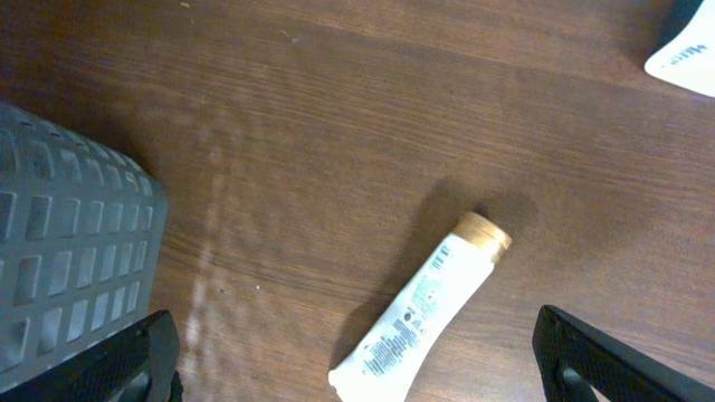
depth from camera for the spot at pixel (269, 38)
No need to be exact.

Depth: 15 inches.

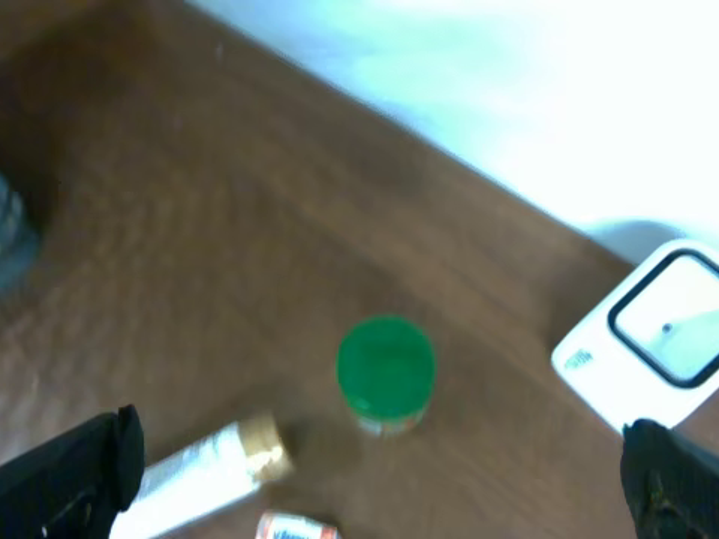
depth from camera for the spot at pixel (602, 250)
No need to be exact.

Depth: 17 inches.

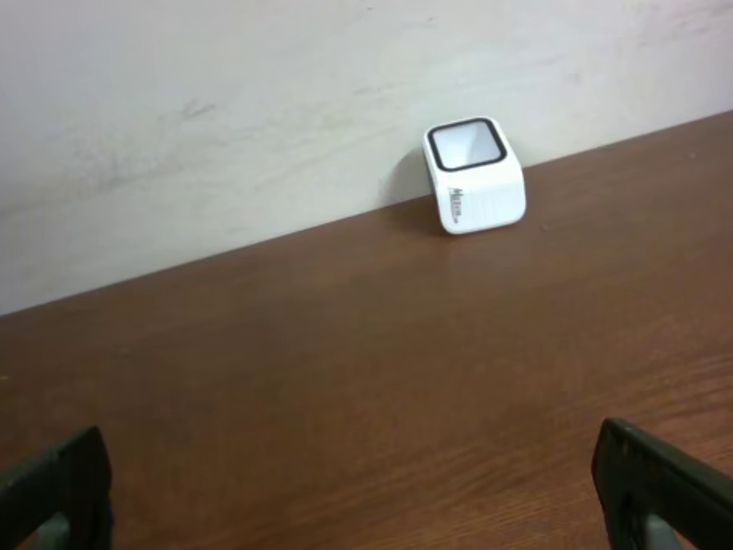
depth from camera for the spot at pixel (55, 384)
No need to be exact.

Depth: 17 inches.

